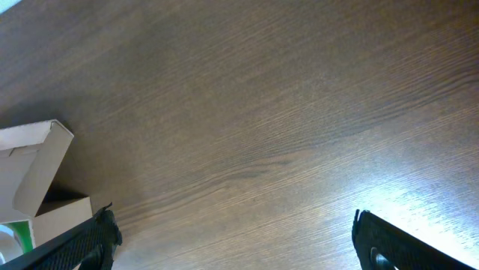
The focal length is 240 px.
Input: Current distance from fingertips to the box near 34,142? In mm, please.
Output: The distance from the fingertips to the box near 34,142 is 400 mm.
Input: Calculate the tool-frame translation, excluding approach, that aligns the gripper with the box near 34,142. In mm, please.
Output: The in-plane displacement from the gripper axis to the box near 34,142 amounts to 304 mm left and 89 mm down.
